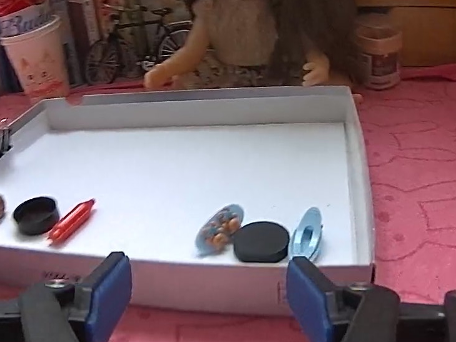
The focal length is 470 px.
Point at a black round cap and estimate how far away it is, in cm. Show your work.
Position in the image: (262, 242)
Edges: (232, 242), (289, 242)
Size in the image = 289 - 232 = 57 px
Actual size ≈ 3.2 cm
Distance = focal length × actual size / size in the image = 470 × 3.2 / 57 = 26.4 cm
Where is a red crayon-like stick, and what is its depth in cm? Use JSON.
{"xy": [78, 216], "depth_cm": 30.1}
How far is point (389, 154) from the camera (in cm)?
34.7
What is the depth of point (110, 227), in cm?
30.1
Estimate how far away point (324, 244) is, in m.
0.261
